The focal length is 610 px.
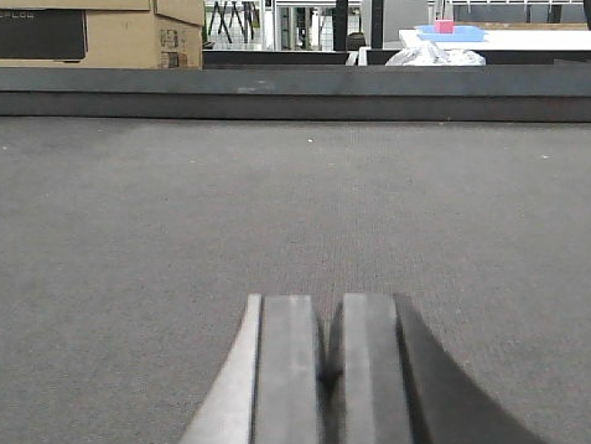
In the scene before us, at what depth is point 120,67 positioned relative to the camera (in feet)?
3.12

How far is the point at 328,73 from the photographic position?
2.984 feet

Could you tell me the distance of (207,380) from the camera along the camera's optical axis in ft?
1.23

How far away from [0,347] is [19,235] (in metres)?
0.18

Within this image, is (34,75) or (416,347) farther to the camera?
(34,75)

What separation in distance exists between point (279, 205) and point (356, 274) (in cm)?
16.4

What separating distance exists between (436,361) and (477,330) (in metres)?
0.34

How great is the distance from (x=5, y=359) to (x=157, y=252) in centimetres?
15.6

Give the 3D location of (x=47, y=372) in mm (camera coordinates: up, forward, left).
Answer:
(-90, 389, 148)

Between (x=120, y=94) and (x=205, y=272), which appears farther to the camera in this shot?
(x=120, y=94)

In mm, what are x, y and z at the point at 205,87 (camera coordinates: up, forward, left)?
(203, 923, 136)

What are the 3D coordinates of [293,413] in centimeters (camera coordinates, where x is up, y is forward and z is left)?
(-2.6, 8.5, 0.0)

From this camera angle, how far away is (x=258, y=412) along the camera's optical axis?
86 mm

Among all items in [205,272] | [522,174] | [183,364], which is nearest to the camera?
[183,364]

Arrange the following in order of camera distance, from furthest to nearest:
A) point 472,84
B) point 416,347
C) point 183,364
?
1. point 472,84
2. point 183,364
3. point 416,347

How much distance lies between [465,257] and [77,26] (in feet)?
2.36

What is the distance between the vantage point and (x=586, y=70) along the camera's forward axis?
870mm

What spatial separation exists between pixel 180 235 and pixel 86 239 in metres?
0.08

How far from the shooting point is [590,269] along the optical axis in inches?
19.00

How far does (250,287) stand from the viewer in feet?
1.56

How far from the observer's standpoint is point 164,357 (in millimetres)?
397

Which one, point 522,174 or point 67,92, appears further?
point 67,92

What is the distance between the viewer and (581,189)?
64.2cm
